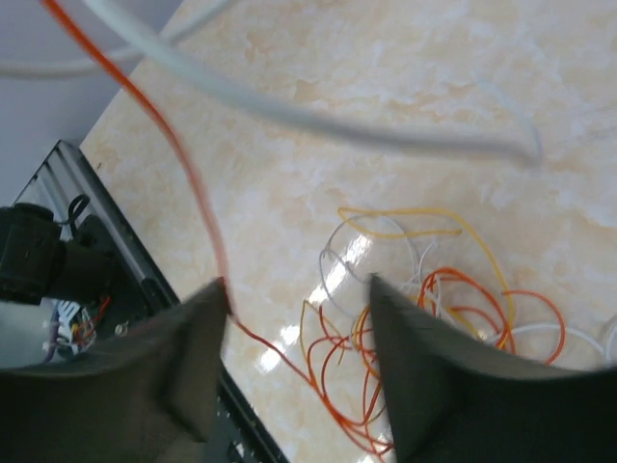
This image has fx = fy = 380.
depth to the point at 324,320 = 29.8 cm
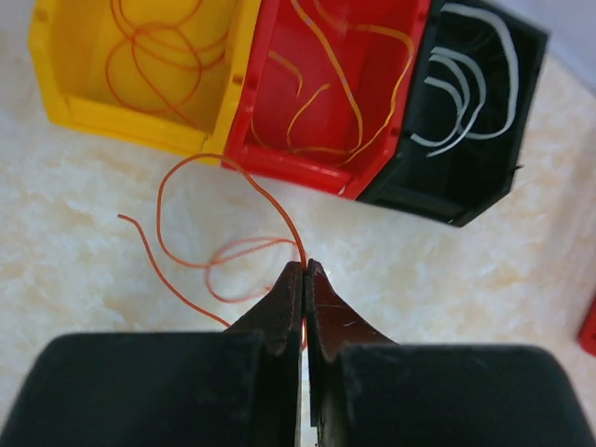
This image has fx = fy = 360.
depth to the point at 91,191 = 29.0 cm
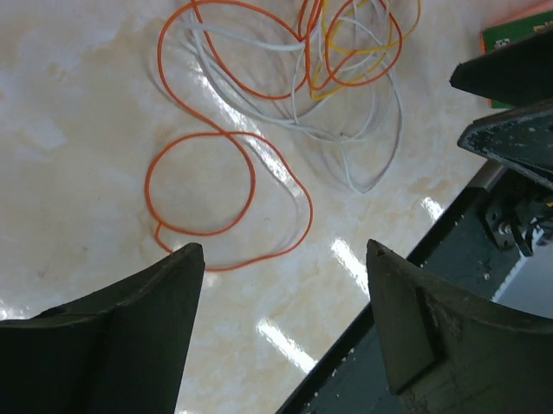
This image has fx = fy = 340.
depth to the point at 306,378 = 27.5 cm
